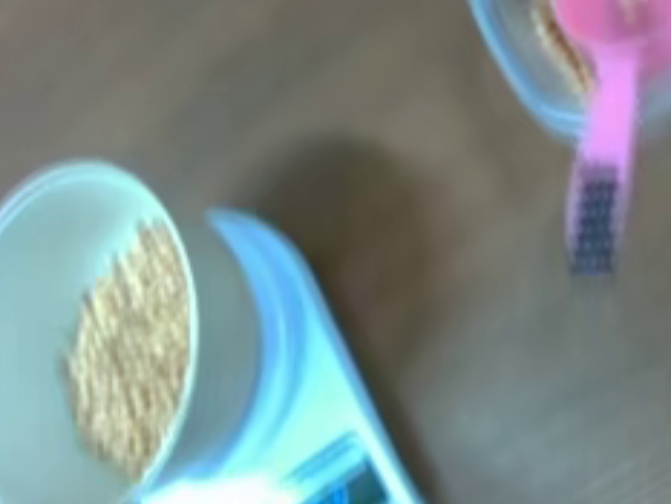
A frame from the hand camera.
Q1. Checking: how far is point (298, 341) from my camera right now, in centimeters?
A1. Its depth is about 48.1 centimeters.

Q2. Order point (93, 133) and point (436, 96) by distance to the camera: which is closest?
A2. point (436, 96)

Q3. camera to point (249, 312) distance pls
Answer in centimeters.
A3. I'd estimate 46.0 centimeters.

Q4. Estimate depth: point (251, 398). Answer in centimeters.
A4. Around 46.2 centimeters.

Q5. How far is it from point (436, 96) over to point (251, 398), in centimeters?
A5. Just about 17.4 centimeters.

